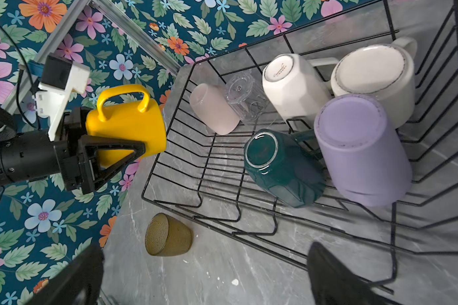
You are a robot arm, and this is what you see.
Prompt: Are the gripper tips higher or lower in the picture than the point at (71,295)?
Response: The gripper tips are higher in the picture.

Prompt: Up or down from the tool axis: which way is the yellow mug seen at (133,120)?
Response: It's down in the gripper's frame.

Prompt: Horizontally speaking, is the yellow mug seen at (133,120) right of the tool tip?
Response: no

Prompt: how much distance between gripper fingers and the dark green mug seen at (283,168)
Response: It's 20.0 cm.

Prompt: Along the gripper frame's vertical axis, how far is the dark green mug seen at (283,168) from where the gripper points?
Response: Move 7.2 cm down.

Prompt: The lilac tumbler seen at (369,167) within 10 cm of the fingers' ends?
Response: no

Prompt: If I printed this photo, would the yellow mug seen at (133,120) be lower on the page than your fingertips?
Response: No.

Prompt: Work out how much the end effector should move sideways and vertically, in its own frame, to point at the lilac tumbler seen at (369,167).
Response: It's 16.4 cm right and 3.9 cm down.

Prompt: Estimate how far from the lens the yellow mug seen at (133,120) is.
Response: About 29.9 cm from the camera.

